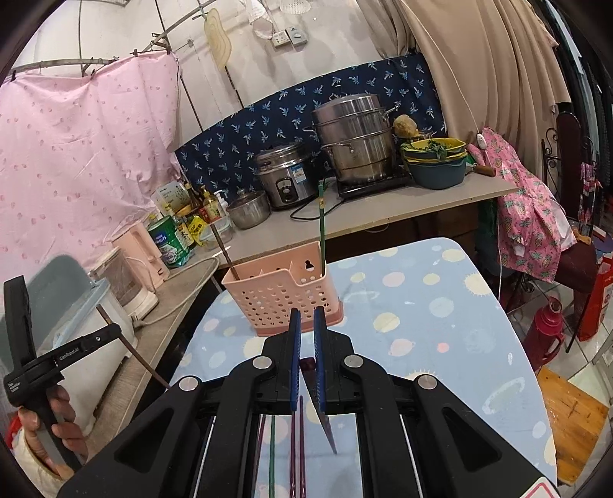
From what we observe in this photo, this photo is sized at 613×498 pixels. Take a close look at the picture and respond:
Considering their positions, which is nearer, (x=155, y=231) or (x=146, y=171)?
(x=155, y=231)

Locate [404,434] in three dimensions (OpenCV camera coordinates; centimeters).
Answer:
(2.3, 4.2, 4.1)

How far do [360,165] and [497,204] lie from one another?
55.0 cm

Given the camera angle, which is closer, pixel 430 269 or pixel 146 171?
pixel 430 269

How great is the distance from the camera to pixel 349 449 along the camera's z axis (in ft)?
0.739

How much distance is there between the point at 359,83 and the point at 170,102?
103.1 cm

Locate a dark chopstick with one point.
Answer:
(324, 417)

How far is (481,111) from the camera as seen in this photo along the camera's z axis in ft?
2.398

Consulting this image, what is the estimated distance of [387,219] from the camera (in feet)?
2.120

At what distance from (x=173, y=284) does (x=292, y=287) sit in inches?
21.04

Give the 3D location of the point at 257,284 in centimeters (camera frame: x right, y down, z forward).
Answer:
(-8.5, 4.4, 39.1)

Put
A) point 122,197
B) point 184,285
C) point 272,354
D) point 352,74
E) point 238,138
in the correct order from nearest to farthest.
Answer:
point 272,354, point 184,285, point 122,197, point 352,74, point 238,138

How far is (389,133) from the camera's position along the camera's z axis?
743 mm

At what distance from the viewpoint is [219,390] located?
0.211 ft

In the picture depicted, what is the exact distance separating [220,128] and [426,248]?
1.132 m

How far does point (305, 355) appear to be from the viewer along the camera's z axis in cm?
29.7

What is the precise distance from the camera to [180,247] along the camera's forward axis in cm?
89.2

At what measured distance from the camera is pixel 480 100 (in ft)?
2.293
